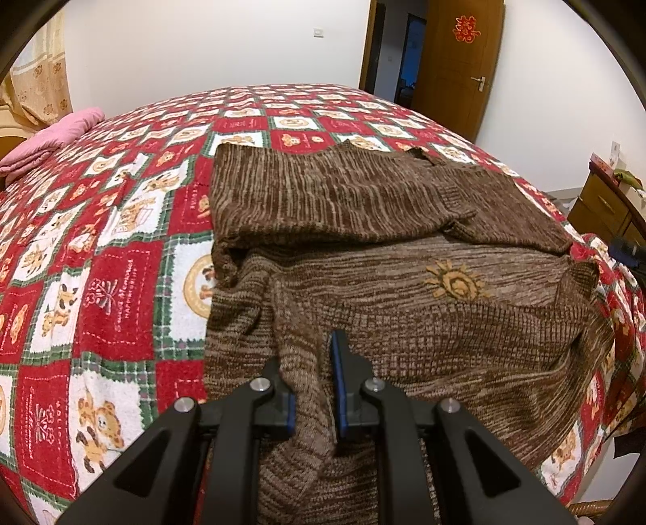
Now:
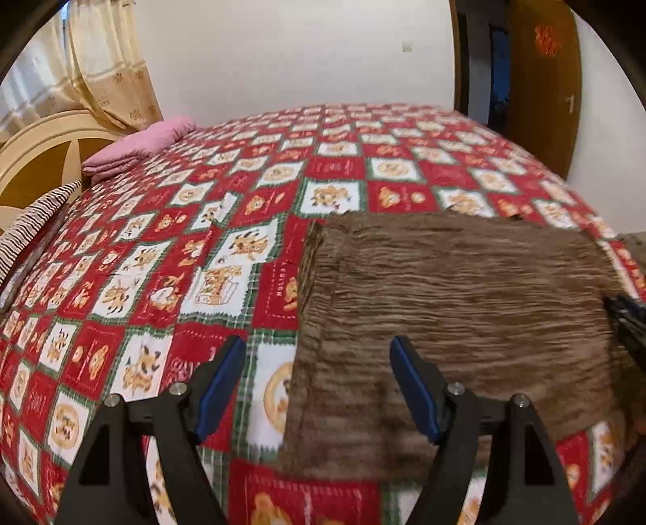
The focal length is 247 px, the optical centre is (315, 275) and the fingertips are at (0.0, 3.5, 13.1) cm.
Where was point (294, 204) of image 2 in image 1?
[203, 150]
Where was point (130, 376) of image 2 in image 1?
[49, 322]
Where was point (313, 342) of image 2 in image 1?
[230, 221]
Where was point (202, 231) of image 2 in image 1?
[116, 186]
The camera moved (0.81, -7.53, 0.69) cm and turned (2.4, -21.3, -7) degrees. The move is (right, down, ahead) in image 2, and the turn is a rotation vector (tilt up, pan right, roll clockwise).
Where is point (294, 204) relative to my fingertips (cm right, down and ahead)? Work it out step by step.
Same point in image 1: (203, 150)
Lens distortion: too large to triangulate
Estimated depth ≈ 31.3 cm
Right of the camera ≈ -2.8 cm
Down from the camera ≈ -9.1 cm
Offset = (right, down, depth) − fingertips = (-2.8, -9.1, 31.3) − (0.0, 3.5, 13.1) = (-2.8, -12.6, 18.2) cm
Between the fingers? no
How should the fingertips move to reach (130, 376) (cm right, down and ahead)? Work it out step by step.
Same point in image 1: (49, 322)
Lens distortion: too large to triangulate
Estimated depth ≈ 16.7 cm
Right of the camera ≈ -17.1 cm
Down from the camera ≈ 9.4 cm
Offset = (right, down, depth) − fingertips = (-17.1, 9.4, 16.7) − (0.0, 3.5, 13.1) = (-17.1, 5.9, 3.6) cm
Between the fingers? no
